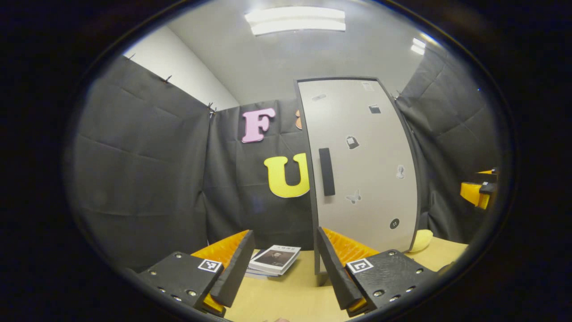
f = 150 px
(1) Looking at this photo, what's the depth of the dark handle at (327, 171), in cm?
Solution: 41.6
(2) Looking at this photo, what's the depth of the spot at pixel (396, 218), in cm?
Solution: 33.9
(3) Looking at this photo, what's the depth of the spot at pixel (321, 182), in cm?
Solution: 42.3
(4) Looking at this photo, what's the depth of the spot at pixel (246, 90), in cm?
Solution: 242.4
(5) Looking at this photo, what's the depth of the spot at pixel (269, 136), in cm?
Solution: 112.2
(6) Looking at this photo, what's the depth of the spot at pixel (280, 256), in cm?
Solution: 58.5
